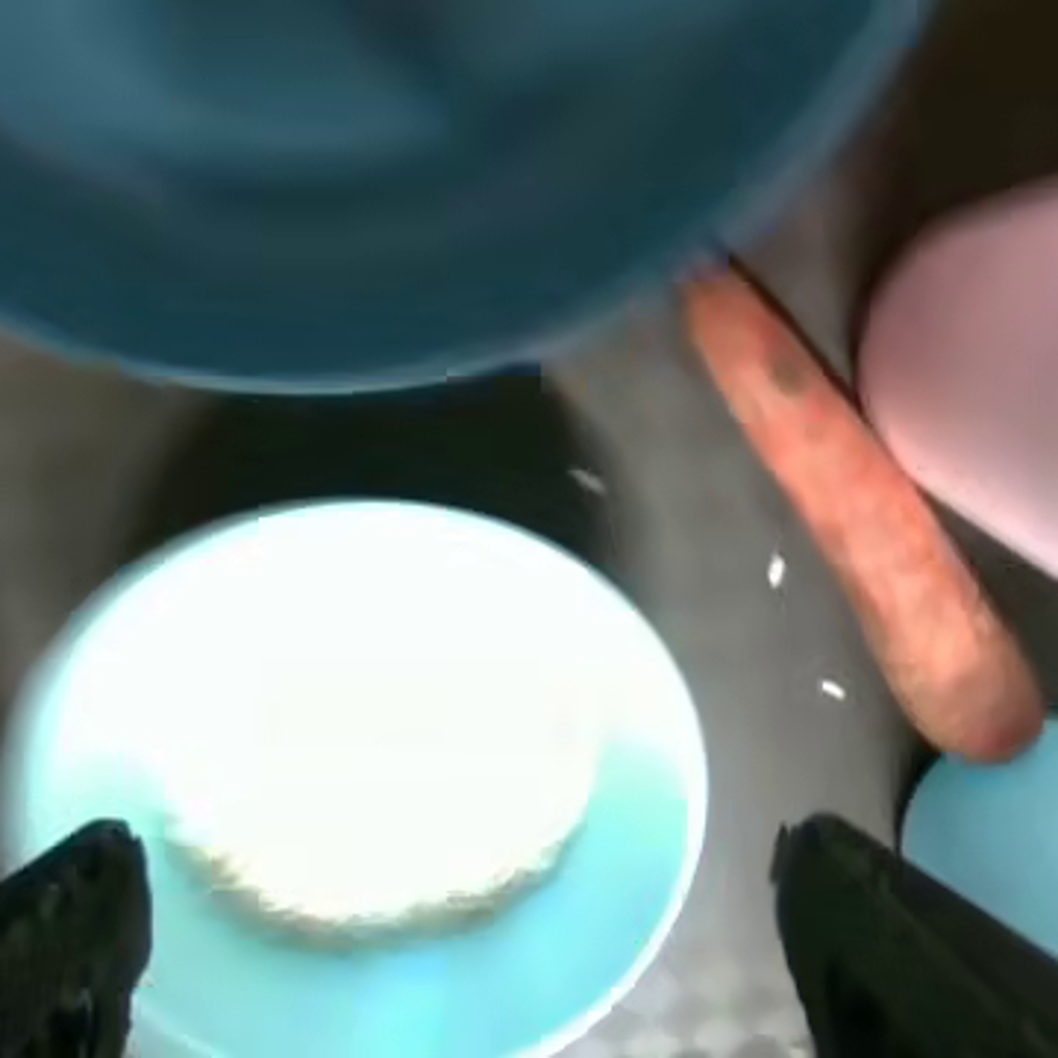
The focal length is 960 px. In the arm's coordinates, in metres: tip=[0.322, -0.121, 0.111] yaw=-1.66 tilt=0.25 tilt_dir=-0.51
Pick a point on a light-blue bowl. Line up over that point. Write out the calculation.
Light-blue bowl: at (495, 988)
Where the gripper would land: (401, 601)
Error right in the image ≈ 0.019 m
Error up in the image ≈ -0.082 m
Image right, in the arm's axes = (cos(yaw), sin(yaw)) = (cos(-1.66), sin(-1.66)) = (-0.089, -0.996)
Image up, in the arm's axes = (-sin(yaw), cos(yaw)) = (0.996, -0.089)
Move = error right × image right + error up × image up = 0.019 × (-0.089, -0.996) + (-0.082) × (0.996, -0.089) = (-0.083, -0.012) m
Goal = tip + move = (0.322, -0.121) + (-0.083, -0.012) = (0.239, -0.133) m
Length of the move = √((-0.083)² + (-0.012)²) = 0.084 m
Lined up already (within 0.02 m)? 0.084 ≥ 0.02, so no
